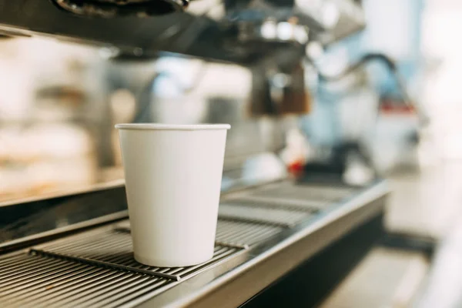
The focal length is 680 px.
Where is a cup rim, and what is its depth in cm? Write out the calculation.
Pixel: (170, 126)
Endpoints: (115, 126), (230, 128)
Size in the image = √((230 - 115)² + (128 - 126)²) = 115 px
Real size ≈ 7.8 cm
Distance from the camera = focal length · real size / size in the image = 680 · 7.8 / 115 = 46.1 cm
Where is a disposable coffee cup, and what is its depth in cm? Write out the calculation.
Pixel: (172, 190)
Endpoints: (172, 125), (174, 266)
Size in the image = √((174 - 172)² + (266 - 125)²) = 141 px
Real size ≈ 9.7 cm
Distance from the camera = focal length · real size / size in the image = 680 · 9.7 / 141 = 46.8 cm
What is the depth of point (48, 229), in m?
0.569
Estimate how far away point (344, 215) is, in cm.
65.3
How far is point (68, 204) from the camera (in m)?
0.595
